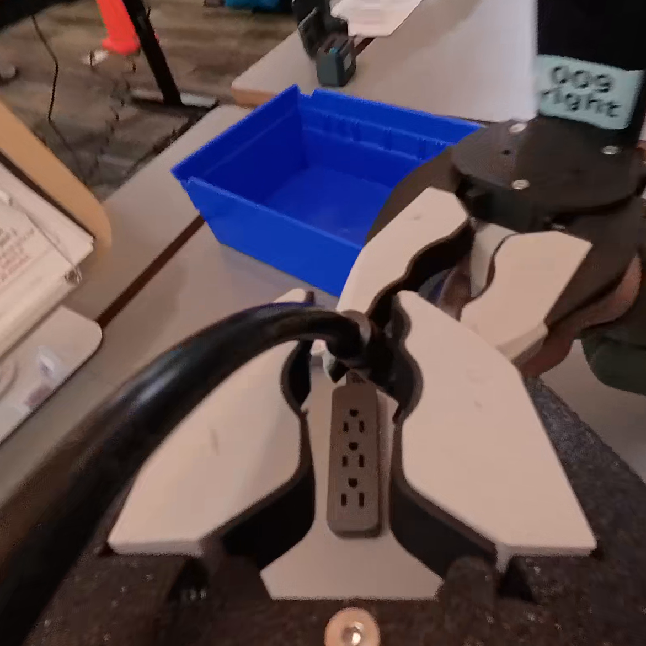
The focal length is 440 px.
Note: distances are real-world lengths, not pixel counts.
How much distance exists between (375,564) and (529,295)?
0.811ft

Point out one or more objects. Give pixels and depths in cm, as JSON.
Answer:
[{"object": "grey table", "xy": [193, 297], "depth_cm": 51.3}, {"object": "power strip", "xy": [354, 457], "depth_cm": 33.7}]

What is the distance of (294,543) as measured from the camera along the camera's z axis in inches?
2.93

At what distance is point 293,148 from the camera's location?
1.995ft

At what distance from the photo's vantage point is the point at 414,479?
0.229ft

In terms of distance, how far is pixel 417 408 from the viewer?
8.4 centimetres

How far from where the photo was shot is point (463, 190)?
189mm

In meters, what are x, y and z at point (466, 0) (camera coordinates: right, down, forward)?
(0.301, -0.666, 0.914)

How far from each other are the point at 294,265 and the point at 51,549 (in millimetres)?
436

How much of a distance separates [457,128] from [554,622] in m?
0.497

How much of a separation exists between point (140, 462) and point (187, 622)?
0.75 inches

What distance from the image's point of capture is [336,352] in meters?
0.117

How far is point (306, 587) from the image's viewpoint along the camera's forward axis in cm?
30.9

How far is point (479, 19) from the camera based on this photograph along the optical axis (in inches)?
33.04

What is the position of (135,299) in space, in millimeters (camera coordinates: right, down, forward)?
(-210, -26, 525)
